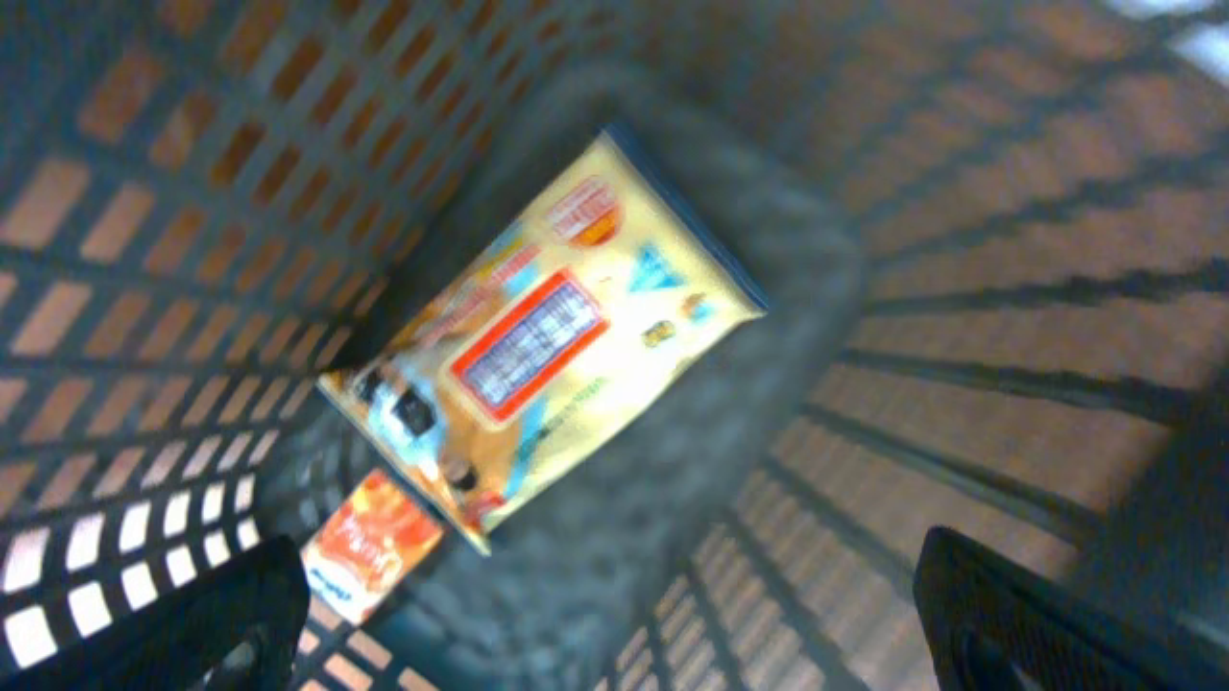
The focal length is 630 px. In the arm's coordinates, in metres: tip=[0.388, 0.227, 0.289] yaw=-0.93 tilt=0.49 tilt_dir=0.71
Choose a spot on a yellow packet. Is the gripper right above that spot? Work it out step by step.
Yellow packet: at (603, 290)
Where the gripper would land: (631, 423)
Gap right in the picture ≈ -0.015 m
Gap up in the picture ≈ 0.071 m
Picture right, in the arm's axes = (cos(yaw), sin(yaw)) = (cos(-0.93), sin(-0.93)) = (0.598, -0.802)
Picture up, in the arm's axes = (-sin(yaw), cos(yaw)) = (0.802, 0.598)
Move = gap right × picture right + gap up × picture up = -0.015 × (0.598, -0.802) + 0.071 × (0.802, 0.598) = (0.048, 0.054) m
Goal = tip + move = (0.388, 0.227) + (0.048, 0.054) = (0.436, 0.281) m
Distance to move = √(0.048² + 0.054²) = 0.072 m
Lined up (within 0.02 m)? 0.072 ≥ 0.02, so no
